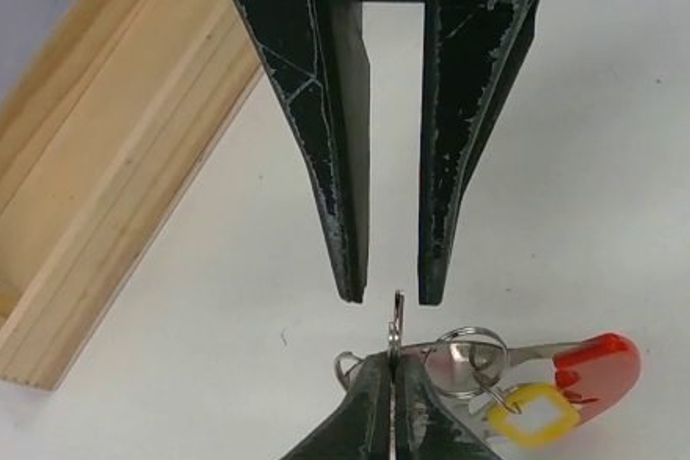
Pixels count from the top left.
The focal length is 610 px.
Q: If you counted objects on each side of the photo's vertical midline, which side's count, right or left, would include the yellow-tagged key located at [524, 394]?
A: Right.
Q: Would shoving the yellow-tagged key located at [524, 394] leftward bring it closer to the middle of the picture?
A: Yes.
